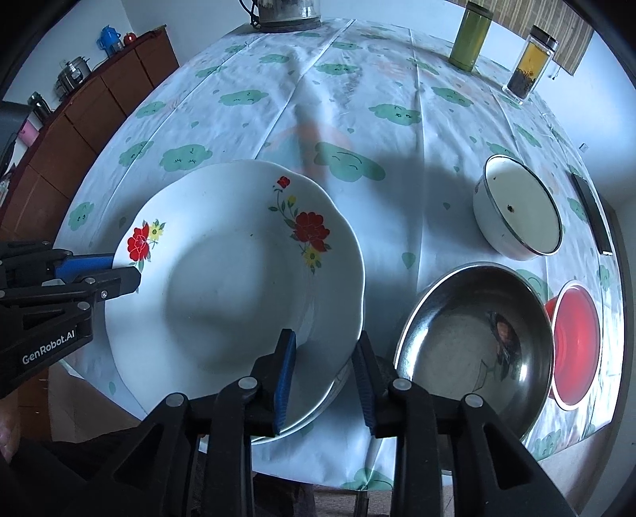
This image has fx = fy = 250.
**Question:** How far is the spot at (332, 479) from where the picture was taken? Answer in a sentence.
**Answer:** The camera sees the spot at (332, 479) at a depth of 5.3 inches.

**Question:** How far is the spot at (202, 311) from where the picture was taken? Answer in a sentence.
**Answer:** The camera sees the spot at (202, 311) at a depth of 6.2 inches.

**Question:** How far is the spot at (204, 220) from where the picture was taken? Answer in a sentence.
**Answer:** The camera sees the spot at (204, 220) at a depth of 6.4 inches.

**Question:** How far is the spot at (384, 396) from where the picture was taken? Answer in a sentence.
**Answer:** The camera sees the spot at (384, 396) at a depth of 2.9 inches.

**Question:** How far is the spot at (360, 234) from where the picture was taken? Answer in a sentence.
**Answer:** The camera sees the spot at (360, 234) at a depth of 7.5 inches.

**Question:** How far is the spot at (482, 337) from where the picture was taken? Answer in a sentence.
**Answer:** The camera sees the spot at (482, 337) at a depth of 5.4 inches.

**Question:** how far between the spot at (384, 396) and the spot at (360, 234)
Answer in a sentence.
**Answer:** Measured point to point, the spot at (384, 396) and the spot at (360, 234) are 5.5 inches apart.

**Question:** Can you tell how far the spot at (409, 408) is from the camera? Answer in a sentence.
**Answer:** From where the picture was taken, the spot at (409, 408) is about 2.5 inches away.

